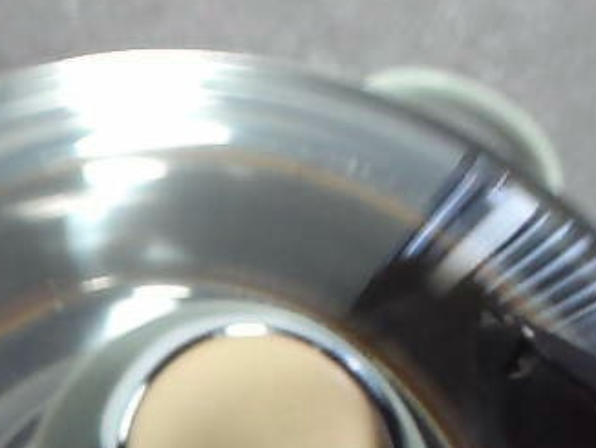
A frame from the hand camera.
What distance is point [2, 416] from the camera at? around 21.8 centimeters
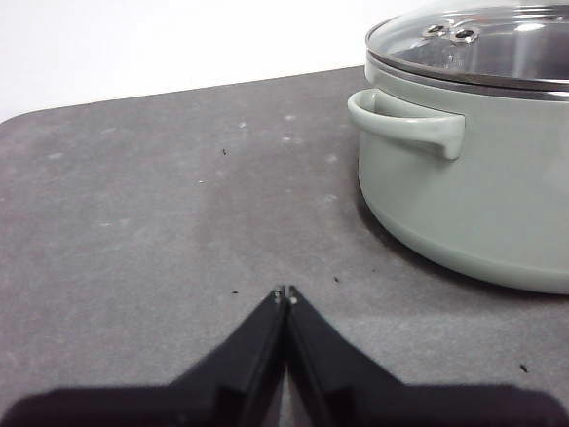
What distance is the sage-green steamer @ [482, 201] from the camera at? around 25.0 centimeters
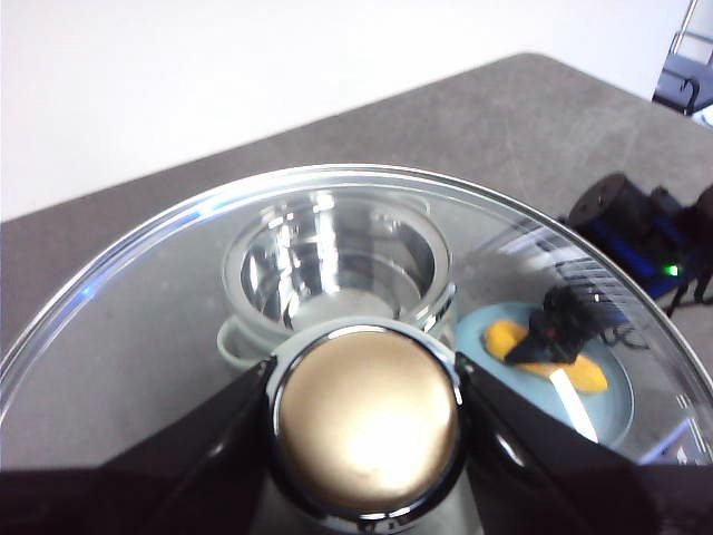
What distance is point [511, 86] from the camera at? around 104.8 centimeters
